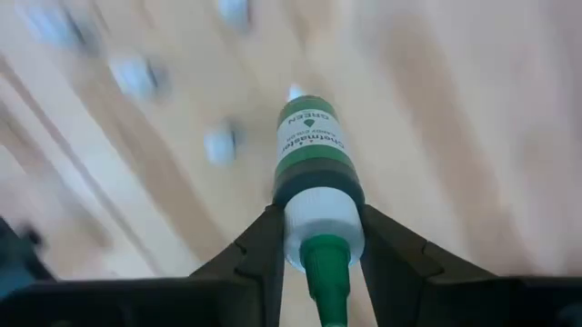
Please tell me the depth of the surface at [183, 169] as seen from the camera.
Answer: Seen from the camera, the surface at [183, 169] lies at a depth of 25.1 centimeters.
Camera-to-surface at [365, 223] range?
Answer: From where the picture was taken, the surface at [365, 223] is about 9.0 centimeters away.
How far back from the lens is the surface at [346, 46]?
Answer: From where the picture was taken, the surface at [346, 46] is about 21.7 centimeters away.
Give the depth of the surface at [410, 22] relative to the camera.
Answer: In camera coordinates, the surface at [410, 22] has a depth of 21.0 centimeters.
Measure the surface at [492, 120] to the surface at [183, 169], straight line.
Answer: The segment joining the surface at [492, 120] and the surface at [183, 169] has a length of 25.1 centimeters.
